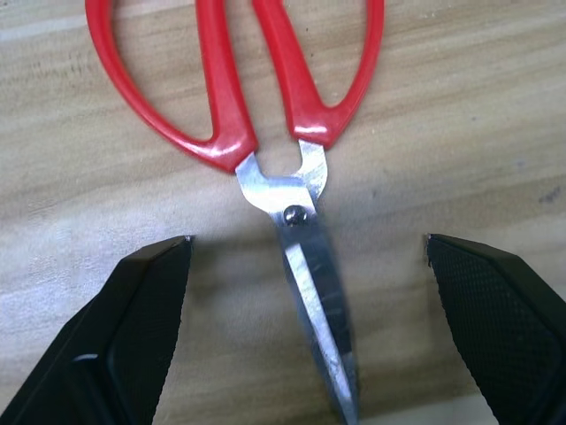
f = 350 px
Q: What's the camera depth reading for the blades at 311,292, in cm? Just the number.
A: 10.0
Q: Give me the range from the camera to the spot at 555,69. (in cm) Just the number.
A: 11.2
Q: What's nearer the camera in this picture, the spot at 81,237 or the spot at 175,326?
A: spot at 175,326
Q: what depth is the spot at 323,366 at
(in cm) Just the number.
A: 10.0
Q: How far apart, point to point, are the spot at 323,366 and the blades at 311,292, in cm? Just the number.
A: 2.2
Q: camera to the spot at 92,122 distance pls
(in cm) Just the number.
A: 10.8
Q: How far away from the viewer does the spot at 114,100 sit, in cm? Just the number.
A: 10.9
